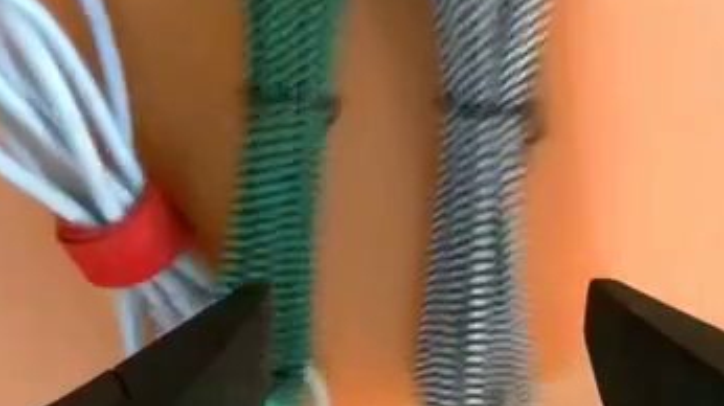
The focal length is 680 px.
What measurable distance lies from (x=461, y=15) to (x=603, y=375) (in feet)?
0.198

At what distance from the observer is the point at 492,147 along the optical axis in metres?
0.118

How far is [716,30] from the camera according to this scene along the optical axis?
0.417 ft

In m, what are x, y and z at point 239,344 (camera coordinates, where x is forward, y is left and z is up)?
(0.085, 0.015, -0.017)

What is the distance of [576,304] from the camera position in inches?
6.25

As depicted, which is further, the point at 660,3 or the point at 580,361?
the point at 580,361

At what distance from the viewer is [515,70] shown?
11.3 centimetres

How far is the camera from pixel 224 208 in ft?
0.453

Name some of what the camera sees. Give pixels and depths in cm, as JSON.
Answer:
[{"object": "orange tray", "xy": [716, 65], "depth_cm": 13.1}]

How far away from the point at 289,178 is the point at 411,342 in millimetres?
60

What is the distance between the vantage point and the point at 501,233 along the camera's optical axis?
0.124 meters

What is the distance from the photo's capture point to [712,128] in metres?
0.137

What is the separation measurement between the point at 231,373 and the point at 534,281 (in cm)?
9.1

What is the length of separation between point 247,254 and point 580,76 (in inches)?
2.83

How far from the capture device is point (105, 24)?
0.398ft

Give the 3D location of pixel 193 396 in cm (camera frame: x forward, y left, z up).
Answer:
(7.1, 1.7, -2.0)

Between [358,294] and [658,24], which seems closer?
[658,24]

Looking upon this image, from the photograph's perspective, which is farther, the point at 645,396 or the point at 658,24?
the point at 658,24
